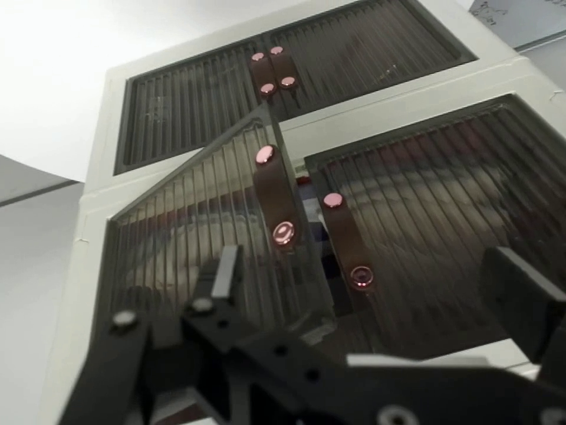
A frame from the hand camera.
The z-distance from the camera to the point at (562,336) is 4 inches.
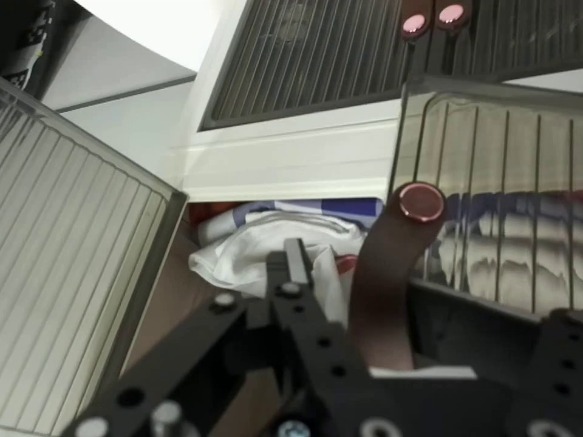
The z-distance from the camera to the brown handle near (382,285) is 6 inches.
